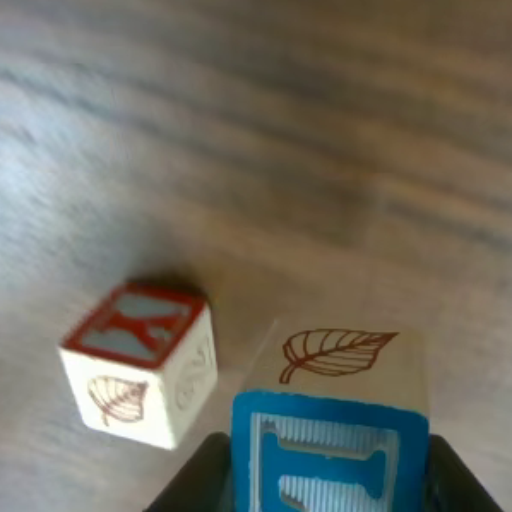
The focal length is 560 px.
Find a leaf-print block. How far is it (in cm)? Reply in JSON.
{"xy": [141, 345], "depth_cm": 14.1}
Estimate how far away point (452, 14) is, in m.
0.105
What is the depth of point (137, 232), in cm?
15.4
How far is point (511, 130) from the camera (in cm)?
11.3
